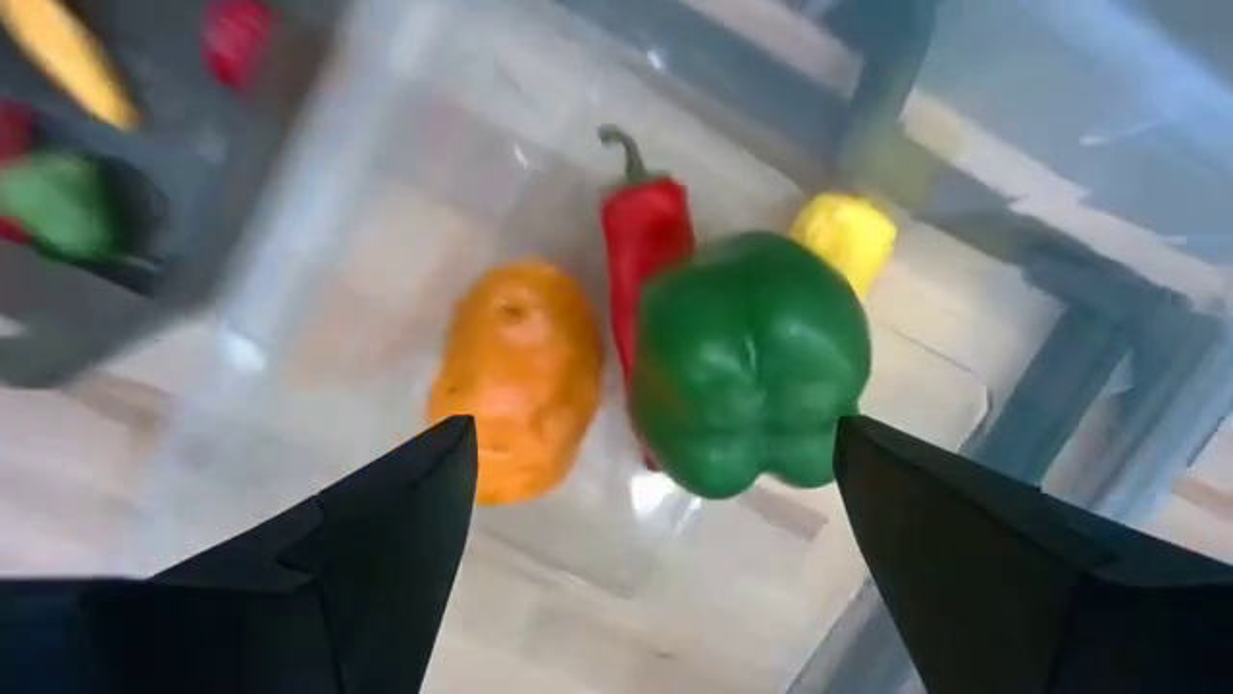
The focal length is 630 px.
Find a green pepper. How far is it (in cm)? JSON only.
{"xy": [752, 367], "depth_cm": 17.1}
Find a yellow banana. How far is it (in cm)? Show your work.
Position in the image: (58, 41)
Edges: (53, 78), (93, 38)
Apparent size = sqrt((93 - 53)^2 + (78 - 38)^2) = 57 px
Physical size ≈ 2.0 cm
Distance from the camera = focal length * physical size / apparent size = 630 * 2.0 / 57 = 22.1 cm
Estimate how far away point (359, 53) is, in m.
0.248
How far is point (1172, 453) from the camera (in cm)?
28.2
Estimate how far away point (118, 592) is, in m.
0.038
